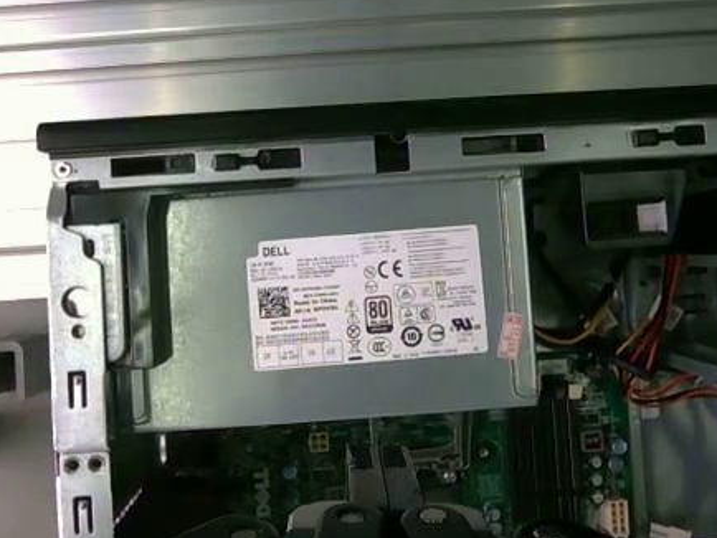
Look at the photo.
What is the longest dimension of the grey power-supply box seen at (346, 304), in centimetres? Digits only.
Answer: 11.8
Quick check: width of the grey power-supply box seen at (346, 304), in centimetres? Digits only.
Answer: 7.5
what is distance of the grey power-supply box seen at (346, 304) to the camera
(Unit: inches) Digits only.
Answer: 8.5
